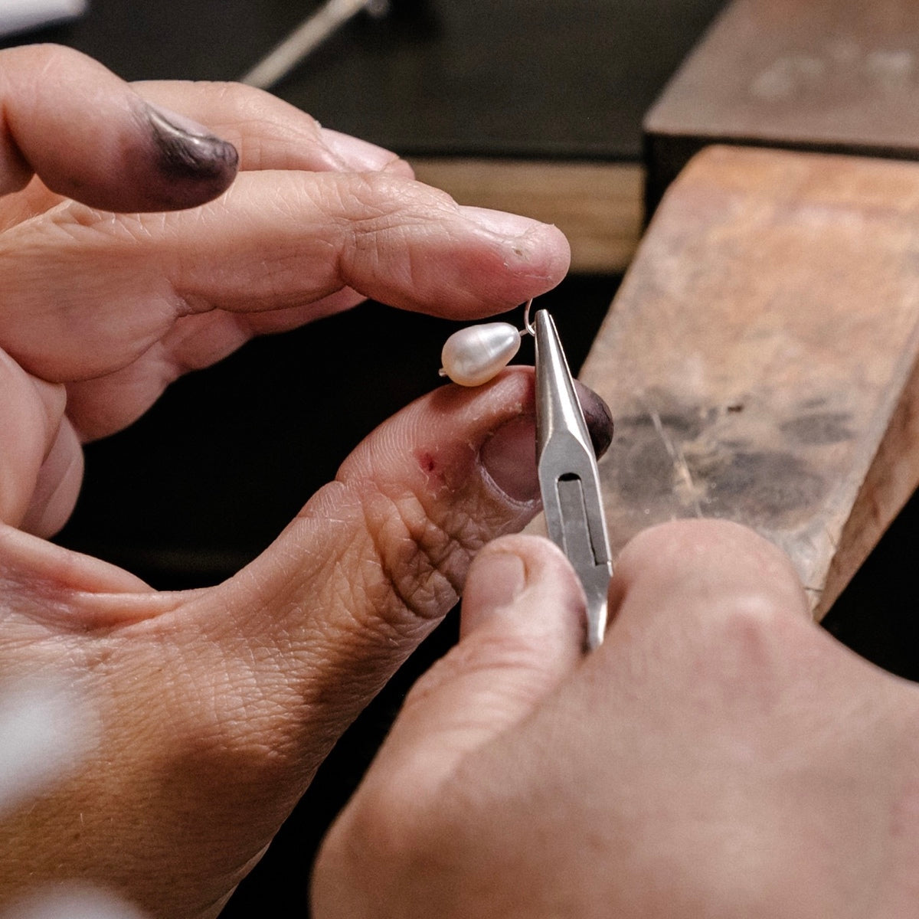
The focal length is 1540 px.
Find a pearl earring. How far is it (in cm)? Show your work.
Location: (482, 350)
Endpoints: (440, 375), (529, 322)
Apparent size = sqrt((529 - 440)**2 + (375 - 322)**2) = 104 px
Actual size ~ 1.5 cm
Distance = focal length * actual size / apparent size = 1540 * 1.5 / 104 = 22.2 cm
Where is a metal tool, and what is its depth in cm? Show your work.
Location: (569, 475)
Endpoints: (538, 312), (599, 643)
Apparent size = sqrt((599 - 538)**2 + (643 - 312)**2) = 337 px
Actual size ~ 4.4 cm
Distance = focal length * actual size / apparent size = 1540 * 4.4 / 337 = 20.1 cm
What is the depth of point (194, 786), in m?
0.21
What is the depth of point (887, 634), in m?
0.28
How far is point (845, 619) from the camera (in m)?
0.28
